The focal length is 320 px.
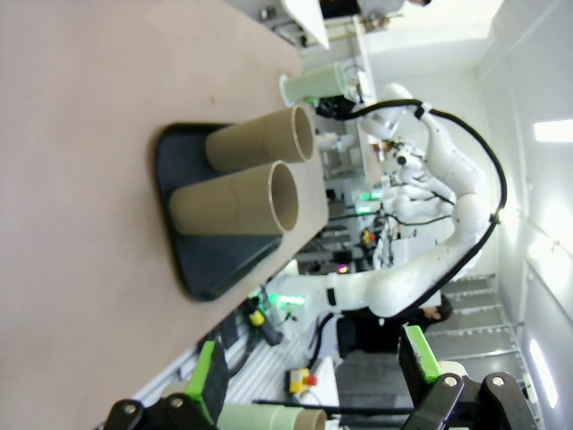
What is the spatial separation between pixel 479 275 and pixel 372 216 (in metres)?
3.660

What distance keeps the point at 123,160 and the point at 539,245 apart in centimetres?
421.5

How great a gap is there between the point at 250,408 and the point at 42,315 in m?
0.531

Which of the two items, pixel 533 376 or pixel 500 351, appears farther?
pixel 500 351

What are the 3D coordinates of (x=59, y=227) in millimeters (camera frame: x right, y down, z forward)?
(-225, 7, 269)

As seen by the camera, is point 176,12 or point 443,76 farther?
point 443,76

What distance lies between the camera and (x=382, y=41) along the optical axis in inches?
137.89

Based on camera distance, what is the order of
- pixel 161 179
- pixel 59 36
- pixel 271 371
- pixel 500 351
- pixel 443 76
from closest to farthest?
pixel 59 36, pixel 161 179, pixel 271 371, pixel 500 351, pixel 443 76

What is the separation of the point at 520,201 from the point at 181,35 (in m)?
4.533

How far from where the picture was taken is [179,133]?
0.448 metres

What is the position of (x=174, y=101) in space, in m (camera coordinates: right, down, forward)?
(-0.166, -0.175, 0.441)

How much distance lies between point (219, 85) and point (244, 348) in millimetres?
645

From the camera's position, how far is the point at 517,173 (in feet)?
11.798

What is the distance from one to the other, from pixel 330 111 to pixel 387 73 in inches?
156.15

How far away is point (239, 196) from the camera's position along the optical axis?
1.184 ft

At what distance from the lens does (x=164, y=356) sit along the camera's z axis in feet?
1.241

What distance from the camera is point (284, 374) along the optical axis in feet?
3.296

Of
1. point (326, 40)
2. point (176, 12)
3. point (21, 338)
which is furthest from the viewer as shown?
point (326, 40)

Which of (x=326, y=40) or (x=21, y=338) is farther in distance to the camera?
(x=326, y=40)

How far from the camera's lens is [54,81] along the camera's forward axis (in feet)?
0.845

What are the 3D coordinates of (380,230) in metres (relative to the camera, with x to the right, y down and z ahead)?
(0.749, 0.083, 2.552)

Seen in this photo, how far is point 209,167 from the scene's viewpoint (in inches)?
20.24

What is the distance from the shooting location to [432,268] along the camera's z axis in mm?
855
